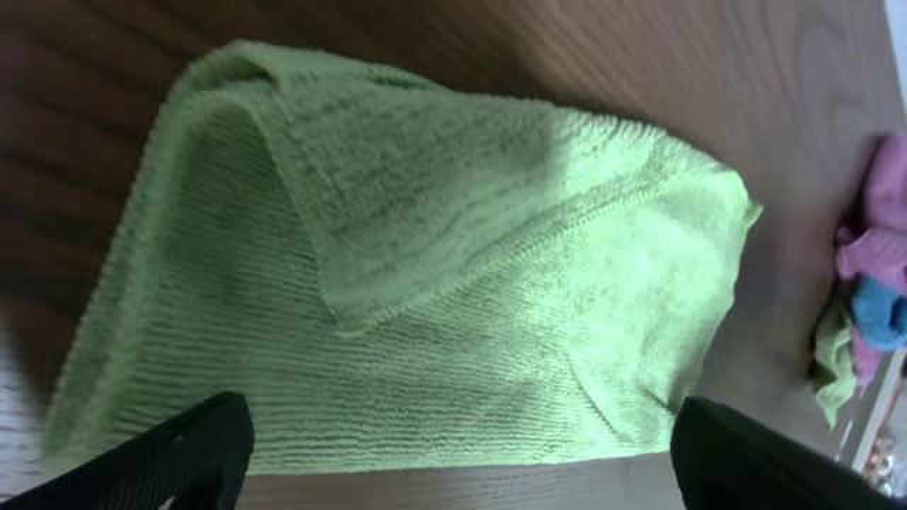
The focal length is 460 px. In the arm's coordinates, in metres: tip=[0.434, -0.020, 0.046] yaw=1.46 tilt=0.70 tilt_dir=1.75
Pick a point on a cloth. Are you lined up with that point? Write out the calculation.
Cloth: pixel (423, 261)
Spot straight below the gripper: (352, 342)
Error right in the picture ≈ 0.013 m
Error up in the picture ≈ 0.024 m
Picture right, in the arm's axes = (cos(yaw), sin(yaw)) = (cos(1.46), sin(1.46)) = (0.111, 0.994)
Picture up, in the arm's axes = (-sin(yaw), cos(yaw)) = (-0.994, 0.111)
Move = error right × picture right + error up × picture up = 0.013 × (0.111, 0.994) + 0.024 × (-0.994, 0.111) = (-0.022, 0.016) m
New position = tip + move = (0.434, -0.020) + (-0.022, 0.016) = (0.412, -0.004) m
Length of the move = √((-0.022)² + 0.016²) = 0.027 m
Lined up (within 0.02 m)? 0.027 ≥ 0.02, so no
